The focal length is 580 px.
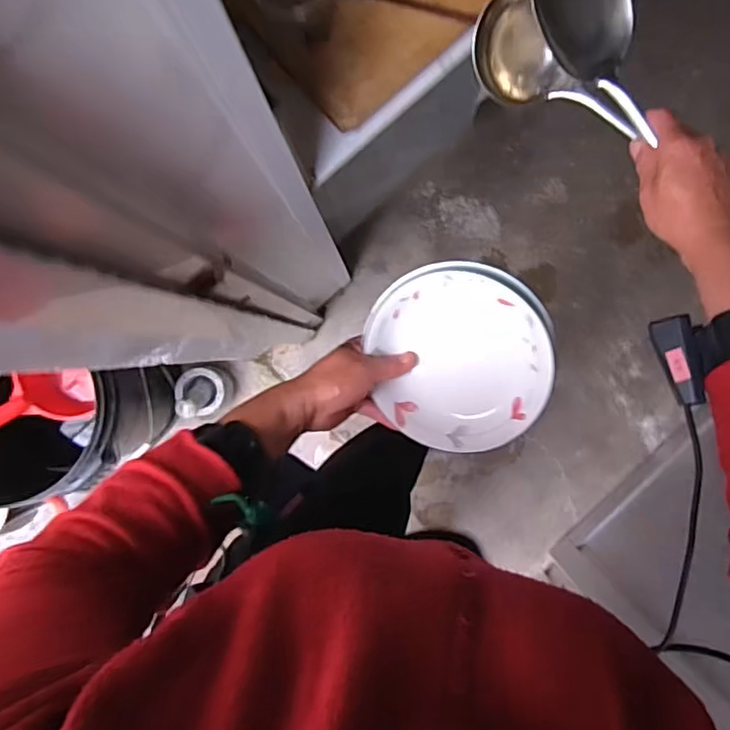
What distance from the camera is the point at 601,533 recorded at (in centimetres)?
130.0

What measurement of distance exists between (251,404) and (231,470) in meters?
0.064

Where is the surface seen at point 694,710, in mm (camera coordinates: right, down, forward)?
(167, 176, 277)

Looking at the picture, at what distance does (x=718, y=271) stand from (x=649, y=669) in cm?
29.0

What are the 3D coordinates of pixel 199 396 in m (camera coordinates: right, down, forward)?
(-0.351, 0.068, 1.343)

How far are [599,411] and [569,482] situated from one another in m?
0.199

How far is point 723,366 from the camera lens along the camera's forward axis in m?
0.402

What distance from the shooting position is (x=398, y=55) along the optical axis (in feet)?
1.996

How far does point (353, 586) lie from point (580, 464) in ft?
4.190

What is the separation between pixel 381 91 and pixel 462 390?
32.5cm

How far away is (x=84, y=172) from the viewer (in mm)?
341

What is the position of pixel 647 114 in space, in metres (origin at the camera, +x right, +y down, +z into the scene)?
(0.243, -0.216, 0.468)

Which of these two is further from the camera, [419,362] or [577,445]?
[577,445]

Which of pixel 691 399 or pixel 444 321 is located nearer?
pixel 691 399

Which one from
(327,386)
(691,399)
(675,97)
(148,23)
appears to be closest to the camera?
(148,23)

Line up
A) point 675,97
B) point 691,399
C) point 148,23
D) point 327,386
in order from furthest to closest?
point 675,97, point 327,386, point 691,399, point 148,23

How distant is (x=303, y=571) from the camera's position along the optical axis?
0.312 m

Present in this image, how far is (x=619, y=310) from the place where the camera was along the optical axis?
5.089 ft

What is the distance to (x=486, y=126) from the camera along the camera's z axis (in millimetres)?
1376

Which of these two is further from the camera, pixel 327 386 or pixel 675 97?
pixel 675 97

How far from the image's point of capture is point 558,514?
144.4cm

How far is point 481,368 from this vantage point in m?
0.573

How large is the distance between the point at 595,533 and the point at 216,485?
43.76 inches
